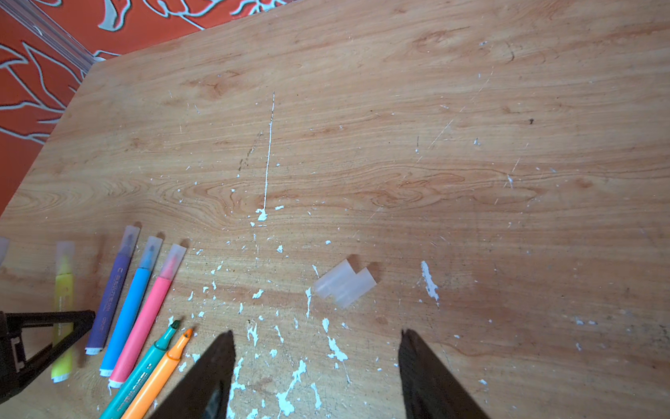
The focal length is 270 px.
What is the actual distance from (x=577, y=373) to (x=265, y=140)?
1.081 feet

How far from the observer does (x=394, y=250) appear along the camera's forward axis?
239mm

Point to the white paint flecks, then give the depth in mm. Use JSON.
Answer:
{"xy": [287, 399], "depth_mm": 220}

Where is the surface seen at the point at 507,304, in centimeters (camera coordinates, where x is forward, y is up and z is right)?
(20.4, -6.2, 12.1)

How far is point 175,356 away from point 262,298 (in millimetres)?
95

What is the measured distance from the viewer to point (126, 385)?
24.8cm

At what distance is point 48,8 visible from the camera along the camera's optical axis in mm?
499

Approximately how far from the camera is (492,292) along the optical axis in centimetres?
20.8

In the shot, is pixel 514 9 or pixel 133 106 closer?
pixel 514 9

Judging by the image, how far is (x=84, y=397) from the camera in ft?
0.889

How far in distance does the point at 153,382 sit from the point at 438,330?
9.95 inches

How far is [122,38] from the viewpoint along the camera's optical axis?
551 mm

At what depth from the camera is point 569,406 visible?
17.8 centimetres

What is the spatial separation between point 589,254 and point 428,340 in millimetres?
124

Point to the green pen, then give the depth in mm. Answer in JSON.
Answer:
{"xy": [137, 378], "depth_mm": 249}

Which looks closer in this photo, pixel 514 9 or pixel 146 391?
pixel 146 391

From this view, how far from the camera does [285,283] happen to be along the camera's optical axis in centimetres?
25.5

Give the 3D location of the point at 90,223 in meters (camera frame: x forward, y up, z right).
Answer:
(0.370, -0.019, -0.357)

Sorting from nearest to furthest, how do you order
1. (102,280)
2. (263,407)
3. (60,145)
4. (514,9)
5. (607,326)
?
(607,326) < (263,407) < (514,9) < (102,280) < (60,145)
